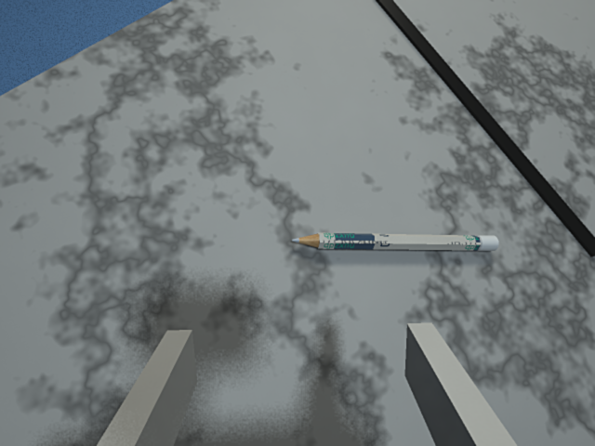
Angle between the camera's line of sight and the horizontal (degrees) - 68°
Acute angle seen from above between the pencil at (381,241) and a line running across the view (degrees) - 2°
